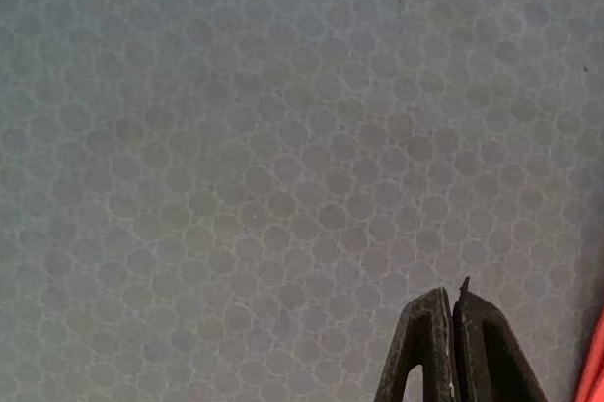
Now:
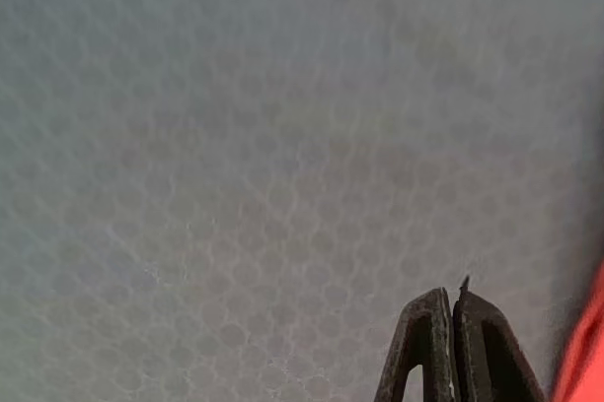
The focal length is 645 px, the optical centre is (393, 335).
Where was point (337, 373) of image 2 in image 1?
[348, 357]
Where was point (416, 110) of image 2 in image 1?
[433, 72]
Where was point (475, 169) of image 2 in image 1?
[496, 137]
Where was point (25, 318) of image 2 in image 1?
[18, 300]
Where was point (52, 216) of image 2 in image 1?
[44, 190]
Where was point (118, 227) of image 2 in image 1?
[114, 201]
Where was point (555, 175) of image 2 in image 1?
[583, 142]
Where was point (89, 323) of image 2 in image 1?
[85, 305]
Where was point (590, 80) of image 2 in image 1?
out of view
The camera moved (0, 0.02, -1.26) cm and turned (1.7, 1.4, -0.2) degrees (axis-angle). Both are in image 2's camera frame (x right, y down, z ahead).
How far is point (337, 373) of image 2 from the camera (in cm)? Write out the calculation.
Match in image 1: (348, 357)
Lens distortion: small
With the camera's turn undone = (348, 357) rotated by (-1.7, -1.4, 0.2) degrees = (332, 376)
Disparity in x = 332 − 337 = -5 px, too small to triangulate
Depth by eye ≈ 19.2 cm
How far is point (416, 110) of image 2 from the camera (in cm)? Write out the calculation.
Match in image 1: (433, 72)
Lens distortion: small
With the camera's turn undone = (433, 72) rotated by (-1.7, -1.4, 0.2) degrees = (418, 94)
Disparity in y = 94 − 110 = -16 px
Pixels from centre = 94 − 335 = -241 px
Depth = (focal length × move down − pixels from centre × move ahead) ÷ disparity = (645 × 0.02 − (-241) × (-1.26)) ÷ (-16) = (12.9 − 303.66) ÷ (-16) = -290.76 ÷ (-16) = 18.2 cm
